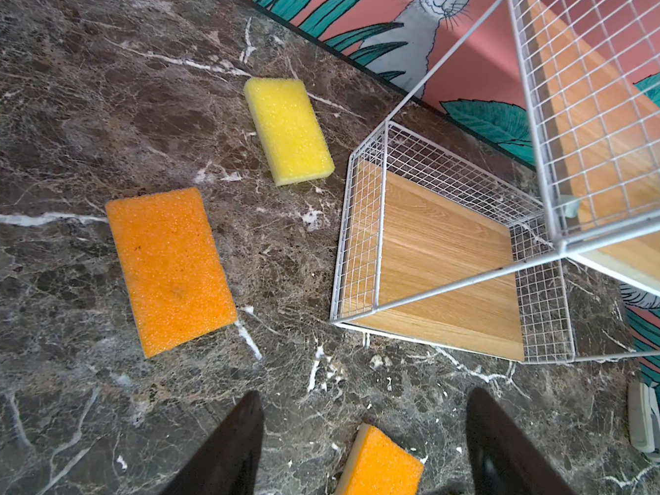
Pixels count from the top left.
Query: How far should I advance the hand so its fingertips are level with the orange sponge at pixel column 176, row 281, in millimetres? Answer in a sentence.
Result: The forward distance from the fingertips along the gripper's axis to the orange sponge at pixel column 176, row 281 is 152 millimetres.
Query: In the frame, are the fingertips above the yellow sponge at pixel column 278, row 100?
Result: No.
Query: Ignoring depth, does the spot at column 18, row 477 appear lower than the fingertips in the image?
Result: Yes.
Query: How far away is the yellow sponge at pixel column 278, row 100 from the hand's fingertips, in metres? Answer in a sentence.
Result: The gap from the gripper tips to the yellow sponge at pixel column 278, row 100 is around 0.341 metres.
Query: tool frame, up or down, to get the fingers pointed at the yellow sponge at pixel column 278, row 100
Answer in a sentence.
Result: In gripper coordinates, the vertical direction toward the yellow sponge at pixel column 278, row 100 is up.
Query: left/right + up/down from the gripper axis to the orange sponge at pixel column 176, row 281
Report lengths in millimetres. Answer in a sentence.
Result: Aligning the claw with the orange sponge at pixel column 176, row 281 in the gripper frame takes 149 millimetres to the left and 73 millimetres down.
